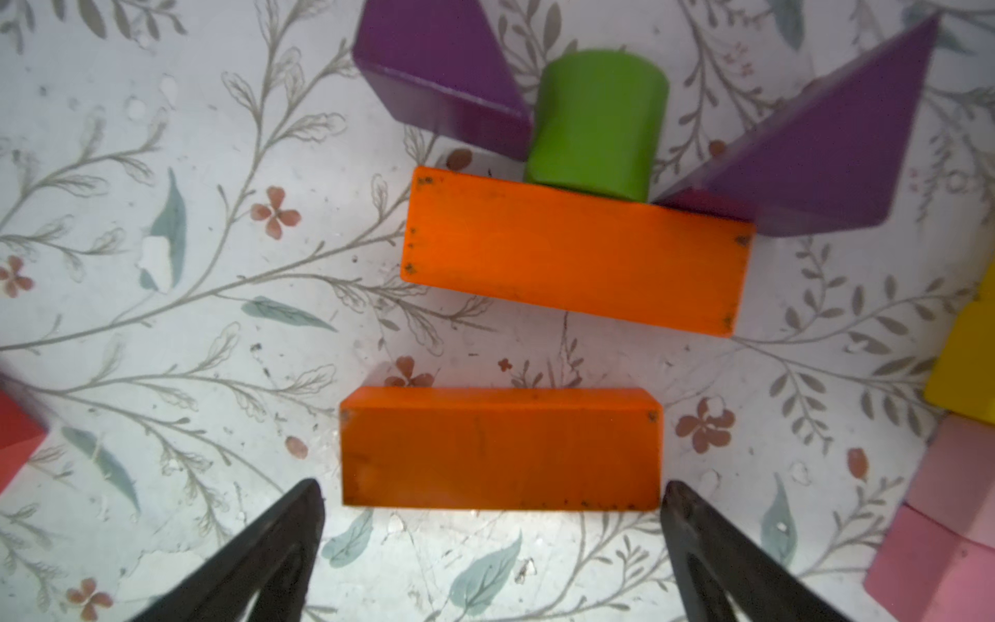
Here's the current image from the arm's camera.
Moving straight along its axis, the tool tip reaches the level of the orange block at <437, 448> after 0.6 cm.
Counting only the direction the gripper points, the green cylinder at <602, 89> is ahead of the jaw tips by 3.5 cm.
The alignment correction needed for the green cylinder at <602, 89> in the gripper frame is 2.6 cm to the right and 9.4 cm up.
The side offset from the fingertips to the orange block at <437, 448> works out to 1.6 cm to the left.
